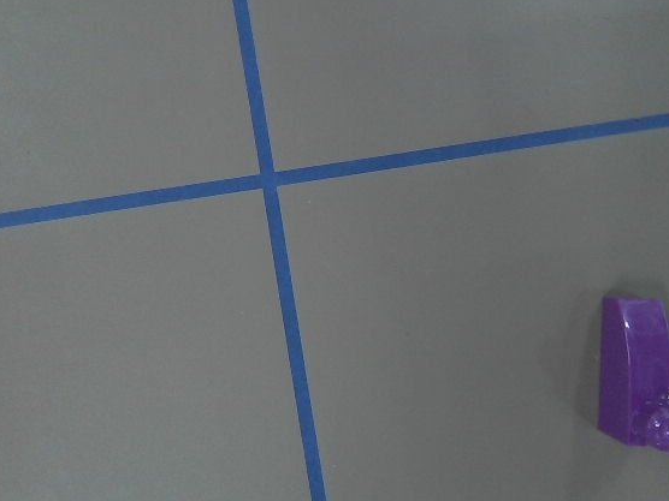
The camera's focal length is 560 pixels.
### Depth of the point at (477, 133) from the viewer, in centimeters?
~39.0 centimeters

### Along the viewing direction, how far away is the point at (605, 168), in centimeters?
~39.3 centimeters

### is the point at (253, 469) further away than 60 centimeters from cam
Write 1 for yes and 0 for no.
0

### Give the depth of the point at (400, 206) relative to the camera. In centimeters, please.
~38.6 centimeters

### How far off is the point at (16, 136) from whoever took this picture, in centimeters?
~37.8 centimeters

